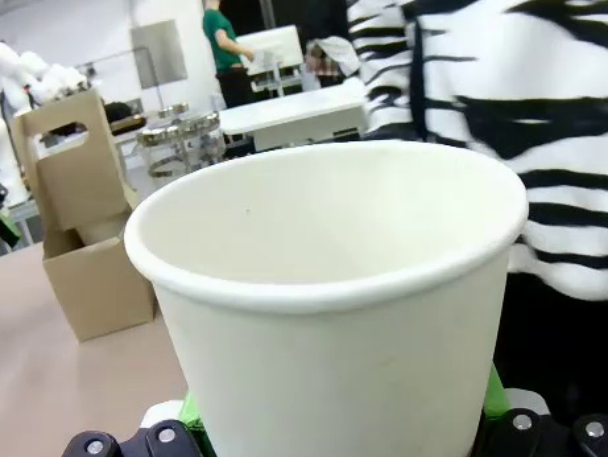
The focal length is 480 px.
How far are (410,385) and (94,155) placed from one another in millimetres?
462

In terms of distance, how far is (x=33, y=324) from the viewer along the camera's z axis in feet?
1.598

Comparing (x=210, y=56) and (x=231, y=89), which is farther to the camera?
(x=210, y=56)

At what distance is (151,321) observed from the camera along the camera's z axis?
17.49 inches

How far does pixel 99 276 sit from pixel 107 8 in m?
6.150

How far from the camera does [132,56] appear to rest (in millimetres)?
5635

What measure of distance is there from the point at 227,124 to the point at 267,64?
3433mm

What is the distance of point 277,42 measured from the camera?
15.788ft

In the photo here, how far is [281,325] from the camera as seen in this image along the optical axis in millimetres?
73

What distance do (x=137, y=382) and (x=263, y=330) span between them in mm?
328

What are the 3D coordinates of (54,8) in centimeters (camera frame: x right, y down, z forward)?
(-317.3, -278.2, 509.6)

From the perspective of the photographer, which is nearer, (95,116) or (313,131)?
(95,116)

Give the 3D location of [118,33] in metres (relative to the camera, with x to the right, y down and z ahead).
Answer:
(-2.378, -2.476, 5.490)

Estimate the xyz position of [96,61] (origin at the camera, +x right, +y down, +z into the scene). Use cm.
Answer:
(-263.4, -211.5, 548.4)

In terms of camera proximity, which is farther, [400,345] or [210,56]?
[210,56]

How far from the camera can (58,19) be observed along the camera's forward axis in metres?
5.153

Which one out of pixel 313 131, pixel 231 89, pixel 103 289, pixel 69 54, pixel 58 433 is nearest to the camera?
pixel 58 433

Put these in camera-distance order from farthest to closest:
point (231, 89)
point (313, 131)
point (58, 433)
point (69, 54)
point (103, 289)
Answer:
1. point (69, 54)
2. point (231, 89)
3. point (313, 131)
4. point (103, 289)
5. point (58, 433)

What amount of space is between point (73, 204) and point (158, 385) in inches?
9.12

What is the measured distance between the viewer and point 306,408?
0.081m

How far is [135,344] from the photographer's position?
412 millimetres

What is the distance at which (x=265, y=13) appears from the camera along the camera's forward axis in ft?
19.332

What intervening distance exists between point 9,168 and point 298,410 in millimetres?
2196
